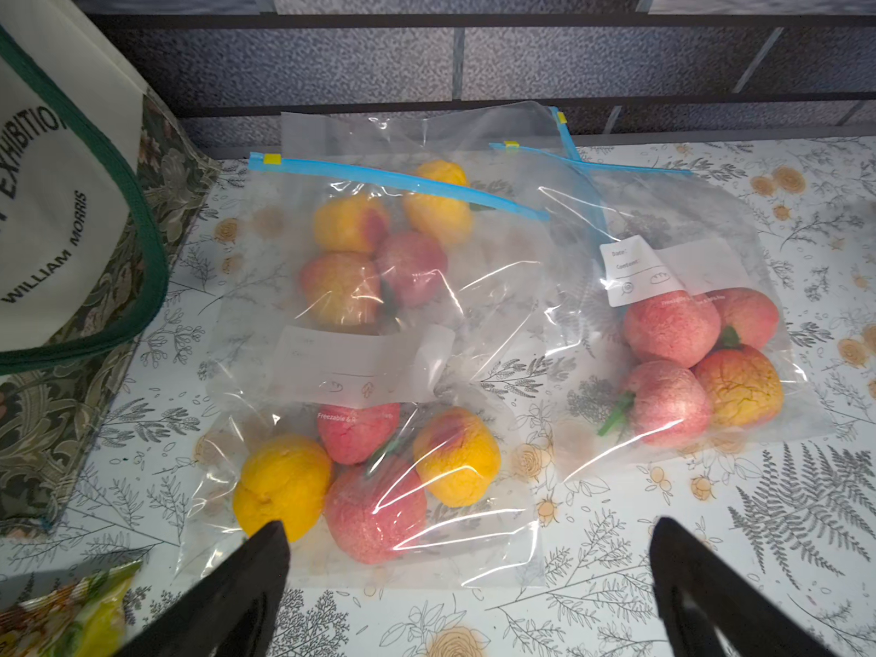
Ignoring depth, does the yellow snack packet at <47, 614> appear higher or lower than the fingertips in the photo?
Lower.
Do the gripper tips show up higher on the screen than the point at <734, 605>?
Yes.
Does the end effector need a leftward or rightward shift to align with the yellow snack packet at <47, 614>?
left
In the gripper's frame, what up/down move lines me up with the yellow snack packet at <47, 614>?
Down: 18.2 cm.
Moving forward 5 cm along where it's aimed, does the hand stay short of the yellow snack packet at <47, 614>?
Yes.
